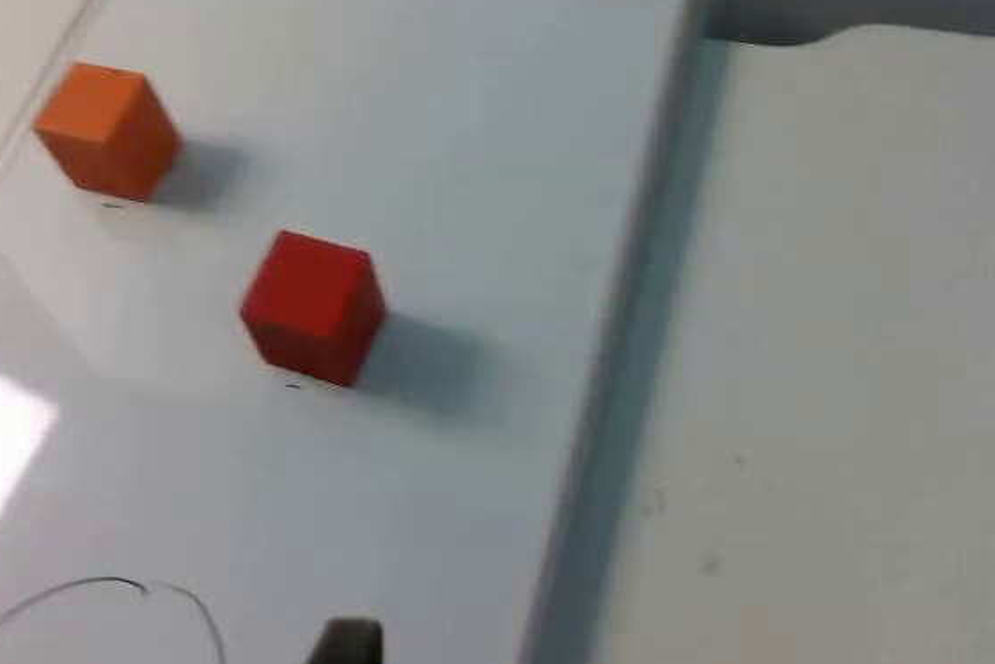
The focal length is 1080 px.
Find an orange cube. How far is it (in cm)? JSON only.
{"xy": [105, 128], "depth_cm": 57.5}
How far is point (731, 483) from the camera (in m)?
0.495
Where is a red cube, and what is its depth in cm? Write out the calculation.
Pixel: (311, 311)
Opposite edges: (250, 287), (379, 326)
Span in pixels = sqrt((379 - 250)^2 + (326 - 287)^2) = 135 px
Actual span: about 6.8 cm
Depth = focal length * actual span / span in pixels = 1080 * 6.8 / 135 = 54.4 cm
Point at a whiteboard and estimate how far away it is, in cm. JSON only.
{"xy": [78, 418], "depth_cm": 55.6}
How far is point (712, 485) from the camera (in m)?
0.496
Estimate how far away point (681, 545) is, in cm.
48.5
